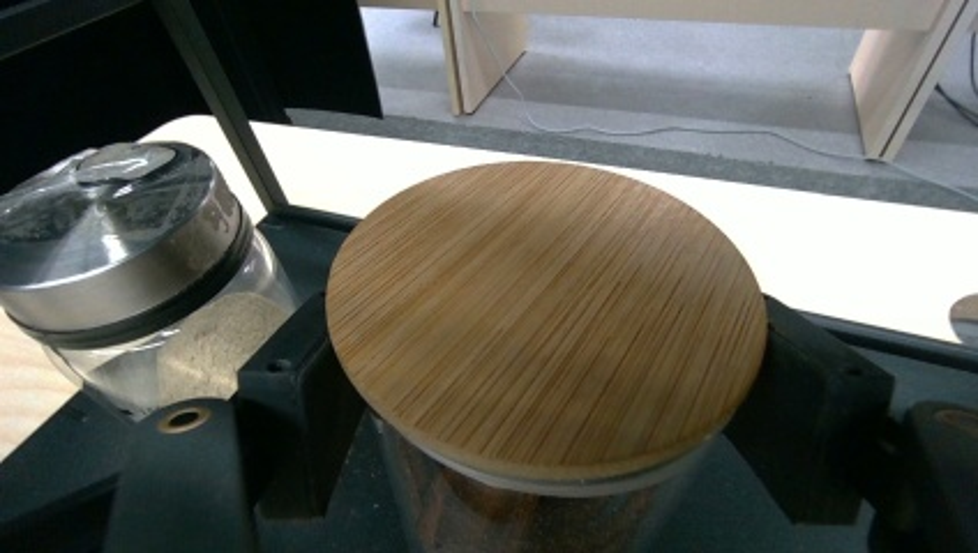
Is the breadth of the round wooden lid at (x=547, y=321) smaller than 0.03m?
No.
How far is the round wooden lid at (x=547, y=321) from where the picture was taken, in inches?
2.4in.
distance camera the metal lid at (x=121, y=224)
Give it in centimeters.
10.9cm.
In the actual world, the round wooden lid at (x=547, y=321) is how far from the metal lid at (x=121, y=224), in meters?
0.102m.
